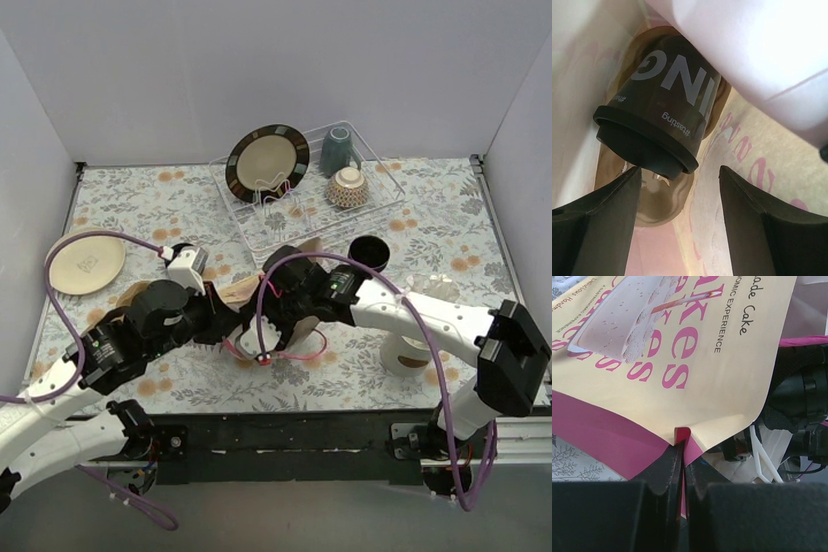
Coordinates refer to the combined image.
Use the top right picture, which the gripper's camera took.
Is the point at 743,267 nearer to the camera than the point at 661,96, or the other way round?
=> The nearer to the camera, of the point at 661,96 and the point at 743,267, is the point at 743,267.
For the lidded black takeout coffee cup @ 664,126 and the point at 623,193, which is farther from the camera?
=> Of the lidded black takeout coffee cup @ 664,126 and the point at 623,193, the one sitting further away is the lidded black takeout coffee cup @ 664,126.
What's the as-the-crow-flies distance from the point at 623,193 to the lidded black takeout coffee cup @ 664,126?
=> The estimated distance from the lidded black takeout coffee cup @ 664,126 to the point at 623,193 is 1.6 inches.
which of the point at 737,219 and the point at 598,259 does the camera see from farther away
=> Of the pair the point at 737,219 and the point at 598,259, the one farther out is the point at 737,219.
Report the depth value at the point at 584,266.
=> The distance from the camera to the point at 584,266 is 2.6 inches.
